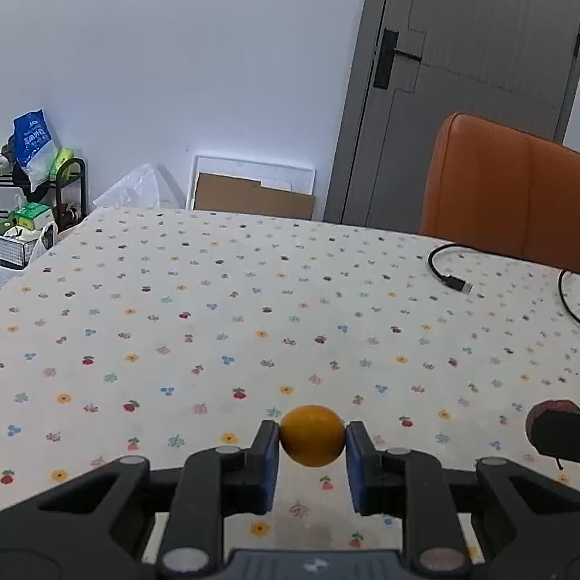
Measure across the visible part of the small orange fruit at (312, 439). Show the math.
True span ~ 2.2 cm
Endpoints: (312, 405), (312, 467)
Span in the image = 467 - 405 = 62 px
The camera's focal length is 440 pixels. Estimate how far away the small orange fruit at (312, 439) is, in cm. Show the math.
Depth = focal length * true span / span in the image = 440 * 2.2 / 62 = 15.6 cm
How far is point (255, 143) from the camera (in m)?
1.52
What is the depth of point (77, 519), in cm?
6.4
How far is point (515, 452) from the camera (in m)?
0.22
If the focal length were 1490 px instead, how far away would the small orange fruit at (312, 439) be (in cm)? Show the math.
Depth = focal length * true span / span in the image = 1490 * 2.2 / 62 = 52.9 cm
